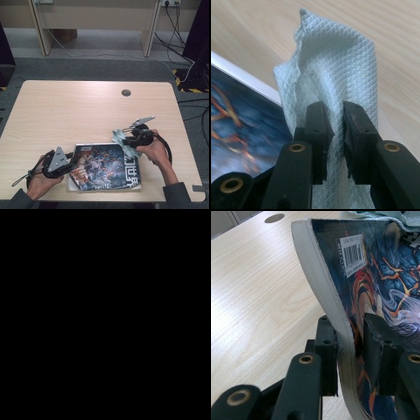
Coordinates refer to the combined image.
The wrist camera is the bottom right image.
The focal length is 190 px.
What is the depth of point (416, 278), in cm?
20.0
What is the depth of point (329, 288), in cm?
7.7
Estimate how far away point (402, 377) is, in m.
0.07
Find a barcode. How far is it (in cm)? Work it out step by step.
Pixel: (352, 253)
Edges: (350, 236), (355, 271)
Size in pixels = sqrt((355 - 350)**2 + (271 - 236)**2) = 35 px
Real size ~ 1.9 cm
Distance from the camera = focal length * real size / size in pixels = 190 * 1.9 / 35 = 10.3 cm
